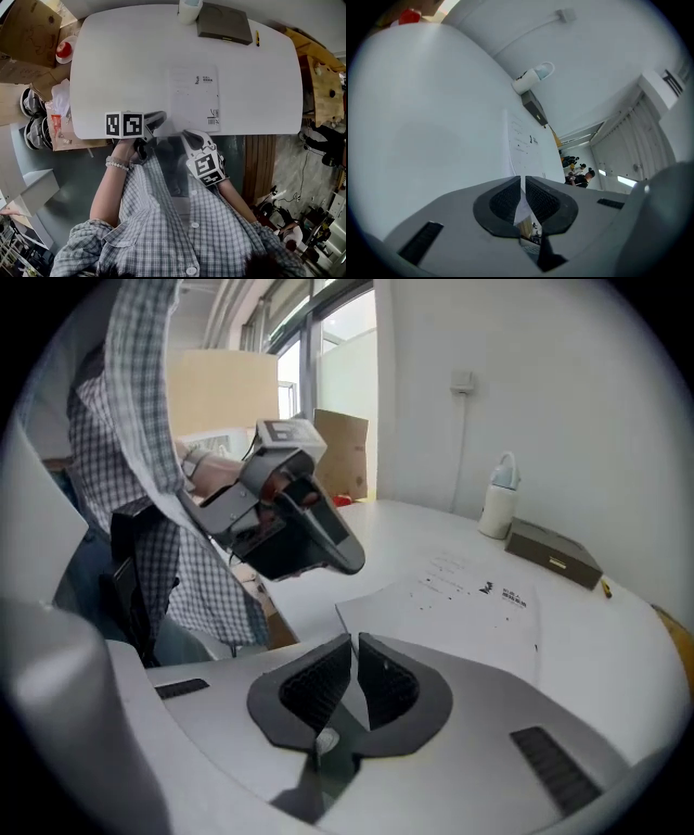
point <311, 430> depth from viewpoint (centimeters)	16
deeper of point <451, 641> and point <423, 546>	point <423, 546>
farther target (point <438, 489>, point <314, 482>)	point <438, 489>
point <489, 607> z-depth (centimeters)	16
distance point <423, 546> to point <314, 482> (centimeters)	25
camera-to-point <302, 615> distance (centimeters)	18
